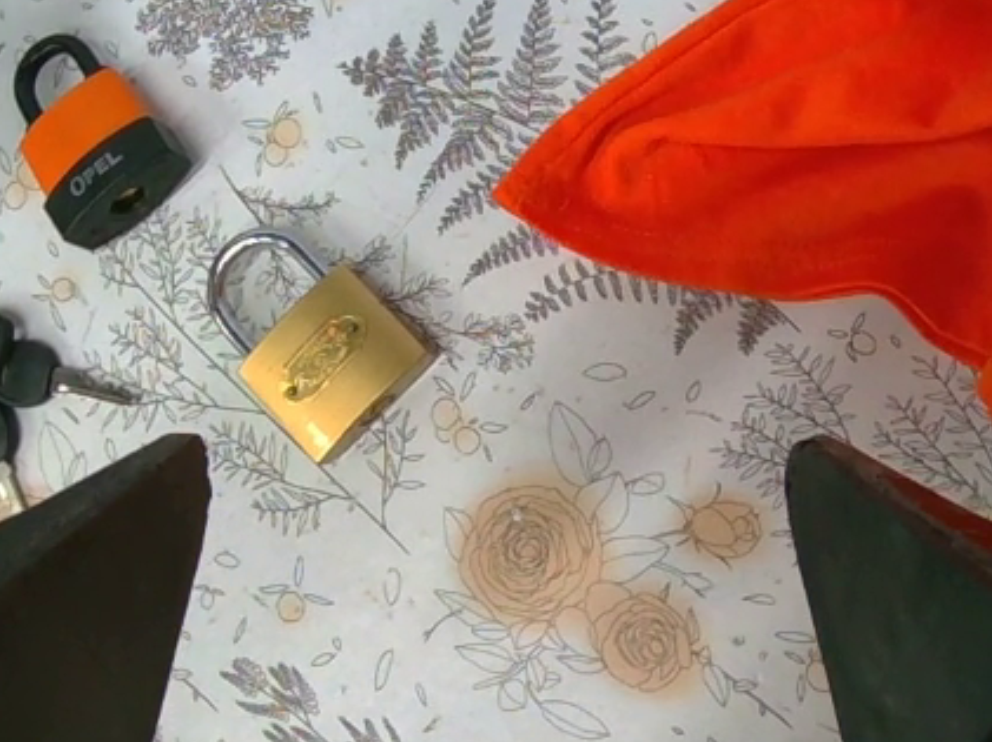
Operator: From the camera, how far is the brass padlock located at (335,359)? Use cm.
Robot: 30 centimetres
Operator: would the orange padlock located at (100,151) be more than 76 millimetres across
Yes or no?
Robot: no
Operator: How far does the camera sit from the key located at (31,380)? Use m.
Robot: 0.34 metres
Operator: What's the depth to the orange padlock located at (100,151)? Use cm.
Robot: 32 centimetres
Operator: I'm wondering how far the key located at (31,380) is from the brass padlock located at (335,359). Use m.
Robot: 0.11 metres
